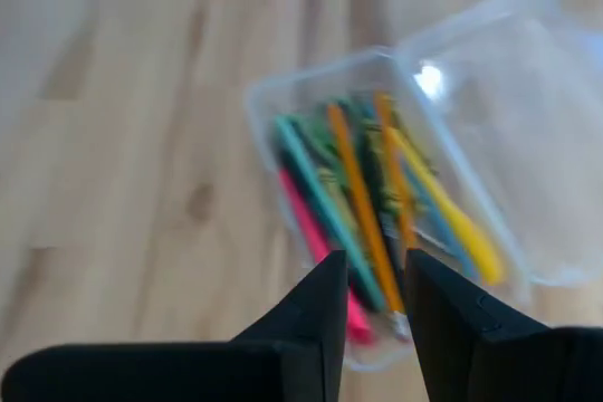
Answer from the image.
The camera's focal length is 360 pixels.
Input: Before grasping the pink pen at (308, 229), should you move the gripper right?
Output: No.
